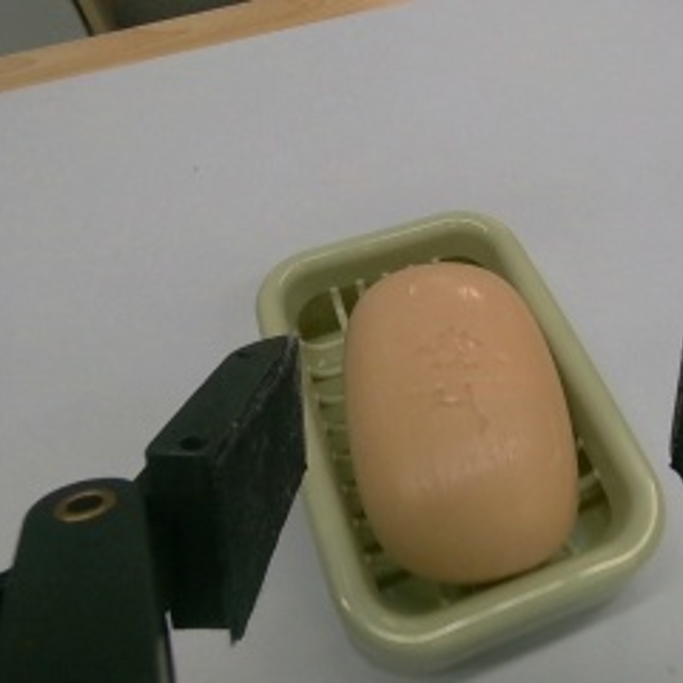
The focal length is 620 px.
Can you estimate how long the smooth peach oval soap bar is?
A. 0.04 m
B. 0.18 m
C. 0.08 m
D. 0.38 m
C.
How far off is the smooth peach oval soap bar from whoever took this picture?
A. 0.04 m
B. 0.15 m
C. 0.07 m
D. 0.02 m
B.
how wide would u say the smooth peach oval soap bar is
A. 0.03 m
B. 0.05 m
B.
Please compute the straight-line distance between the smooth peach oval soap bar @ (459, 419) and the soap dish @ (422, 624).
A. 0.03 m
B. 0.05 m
B.
